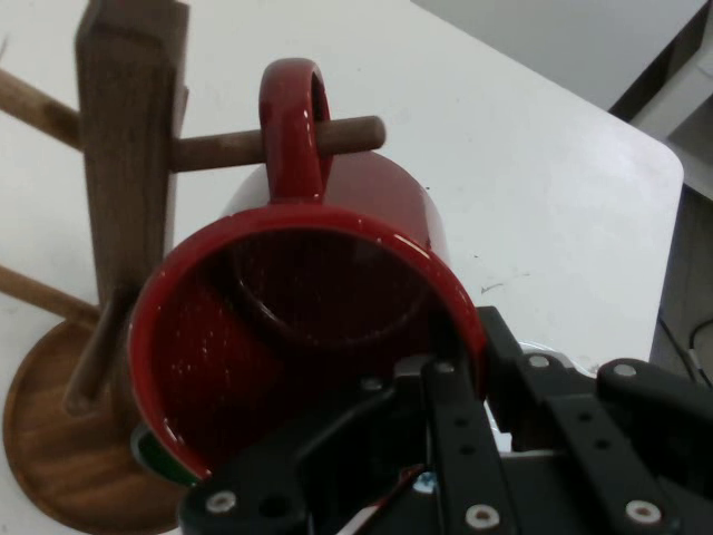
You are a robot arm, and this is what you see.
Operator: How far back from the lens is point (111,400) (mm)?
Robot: Approximately 329 millimetres.
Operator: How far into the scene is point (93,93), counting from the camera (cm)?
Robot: Approximately 15.1 centimetres.
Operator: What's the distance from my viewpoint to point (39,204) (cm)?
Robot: Approximately 40.2 centimetres.
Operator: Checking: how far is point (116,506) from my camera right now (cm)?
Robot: Approximately 34.7 centimetres.
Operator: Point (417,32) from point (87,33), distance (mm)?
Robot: Approximately 506 millimetres.
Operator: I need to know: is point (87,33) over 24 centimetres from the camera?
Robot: No.
